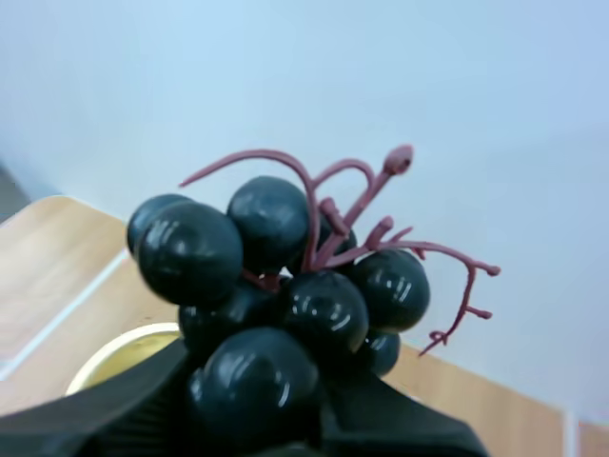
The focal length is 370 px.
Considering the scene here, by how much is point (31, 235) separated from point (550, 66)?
706 millimetres

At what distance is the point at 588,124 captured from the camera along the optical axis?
212mm

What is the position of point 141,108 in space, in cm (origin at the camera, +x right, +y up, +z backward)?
(-19.0, 14.1, -42.1)

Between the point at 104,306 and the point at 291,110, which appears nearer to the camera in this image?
the point at 291,110

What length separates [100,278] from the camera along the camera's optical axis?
53.9cm

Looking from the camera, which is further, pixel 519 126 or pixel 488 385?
pixel 488 385

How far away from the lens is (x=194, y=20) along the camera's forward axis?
1.005 feet

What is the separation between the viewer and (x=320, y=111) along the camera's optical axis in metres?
0.306

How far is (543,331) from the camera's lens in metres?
0.353

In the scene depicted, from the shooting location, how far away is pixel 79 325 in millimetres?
488

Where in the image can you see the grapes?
(285, 296)

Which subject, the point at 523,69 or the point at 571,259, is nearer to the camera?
the point at 523,69

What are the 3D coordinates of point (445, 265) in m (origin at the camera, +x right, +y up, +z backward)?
(0.129, -0.032, -0.346)

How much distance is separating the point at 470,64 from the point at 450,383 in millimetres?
364

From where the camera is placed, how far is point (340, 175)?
0.352 m

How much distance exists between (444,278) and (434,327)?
92mm

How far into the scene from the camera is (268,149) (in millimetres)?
364

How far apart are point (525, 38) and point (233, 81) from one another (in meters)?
0.231
